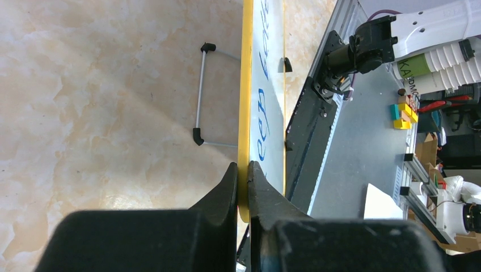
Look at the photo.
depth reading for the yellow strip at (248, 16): 15 centimeters.
